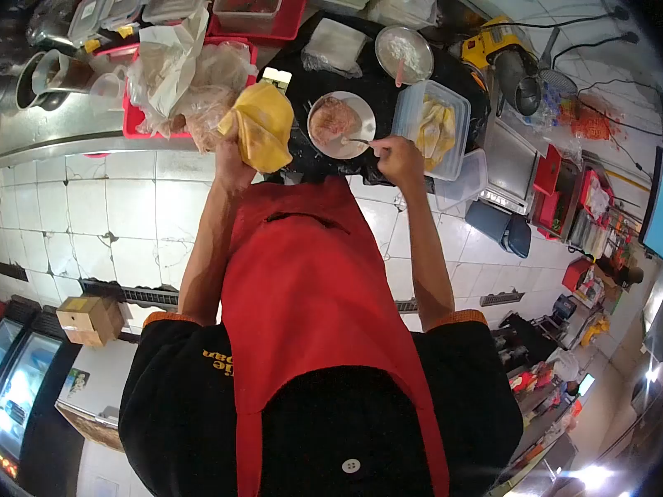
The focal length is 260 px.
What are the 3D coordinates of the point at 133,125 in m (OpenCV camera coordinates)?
(-0.443, -0.283, 0.397)

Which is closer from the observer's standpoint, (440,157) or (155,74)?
(155,74)

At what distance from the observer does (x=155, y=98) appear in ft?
1.13

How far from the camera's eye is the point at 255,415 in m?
0.17

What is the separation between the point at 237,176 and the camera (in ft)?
1.25

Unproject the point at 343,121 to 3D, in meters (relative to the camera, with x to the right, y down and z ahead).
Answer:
(0.033, -0.311, 0.574)

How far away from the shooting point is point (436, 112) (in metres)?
0.53

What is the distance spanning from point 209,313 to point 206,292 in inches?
1.54

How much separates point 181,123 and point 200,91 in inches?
3.85

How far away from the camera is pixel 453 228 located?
2.01m

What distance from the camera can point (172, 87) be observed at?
0.34 meters

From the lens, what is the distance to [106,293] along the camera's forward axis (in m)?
1.33

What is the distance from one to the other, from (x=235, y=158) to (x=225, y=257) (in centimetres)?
16.7

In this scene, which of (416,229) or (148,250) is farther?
(148,250)

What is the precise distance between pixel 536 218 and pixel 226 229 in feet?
6.90

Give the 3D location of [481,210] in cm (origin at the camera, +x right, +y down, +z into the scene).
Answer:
(135.2, -33.8, 200.6)

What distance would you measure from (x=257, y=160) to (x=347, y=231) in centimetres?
20.6

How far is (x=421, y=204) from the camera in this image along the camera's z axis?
1.437 ft

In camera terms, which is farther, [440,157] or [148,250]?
[148,250]

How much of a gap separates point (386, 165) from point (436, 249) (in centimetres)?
18.0

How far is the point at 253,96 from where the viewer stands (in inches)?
13.71

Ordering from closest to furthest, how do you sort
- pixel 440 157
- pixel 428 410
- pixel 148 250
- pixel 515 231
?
pixel 428 410 → pixel 440 157 → pixel 148 250 → pixel 515 231

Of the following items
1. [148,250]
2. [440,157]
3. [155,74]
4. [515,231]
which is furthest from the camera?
[515,231]
